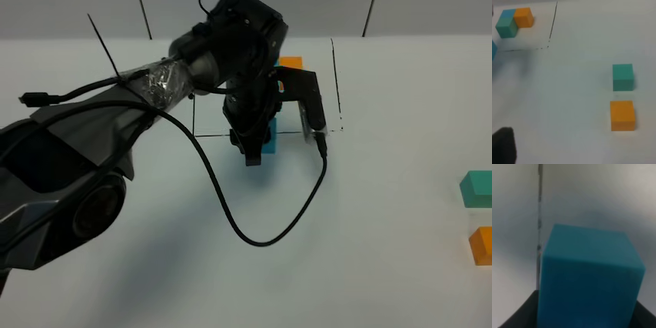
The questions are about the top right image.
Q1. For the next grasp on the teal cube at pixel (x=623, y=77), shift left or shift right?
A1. right

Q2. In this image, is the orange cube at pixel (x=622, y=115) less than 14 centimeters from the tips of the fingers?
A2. no

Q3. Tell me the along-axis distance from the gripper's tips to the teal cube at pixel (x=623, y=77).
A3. 263 millimeters

